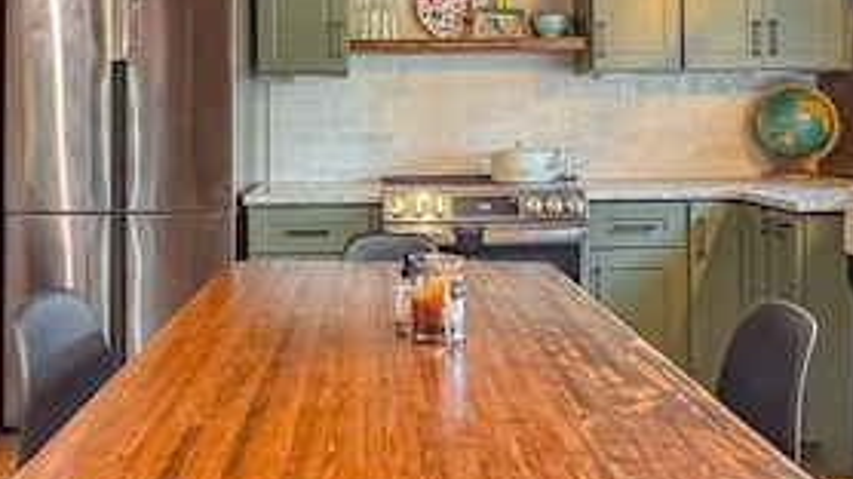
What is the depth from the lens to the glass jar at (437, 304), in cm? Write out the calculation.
Opposite edges: (437, 252), (437, 345)
True size across the view ~ 16.2 cm
Size in the image = 345 - 252 = 93 px
Focal length ~ 1010 px
Distance from the camera = focal length * true size / size in the image = 1010 * 16.2 / 93 = 175.9 cm
